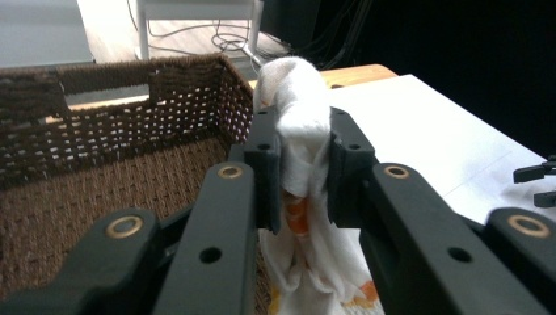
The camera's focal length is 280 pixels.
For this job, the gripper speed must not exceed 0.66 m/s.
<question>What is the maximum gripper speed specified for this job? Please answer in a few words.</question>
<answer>0.66 m/s</answer>
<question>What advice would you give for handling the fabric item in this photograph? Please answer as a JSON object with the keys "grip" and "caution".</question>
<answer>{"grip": "Maintain a gentle but secure pinch on the gathered fabric.", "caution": "Move slowly so that the hanging portion does not snag on nearby objects."}</answer>
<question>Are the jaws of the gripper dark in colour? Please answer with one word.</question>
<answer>Yes</answer>
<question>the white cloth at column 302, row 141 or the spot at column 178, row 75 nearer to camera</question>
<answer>Going with the white cloth at column 302, row 141.</answer>
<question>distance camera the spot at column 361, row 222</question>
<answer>Approximately 3.5 in.</answer>
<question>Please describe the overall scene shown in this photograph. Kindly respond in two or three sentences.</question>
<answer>A two-jawed gripper holds a white cloth with orange markings between its fingertips. A brown woven basket stands on the left, and a flat white surface with a wooden edge lies on the right. Part of a white piece of furniture and some cables on the floor are visible in the background.</answer>
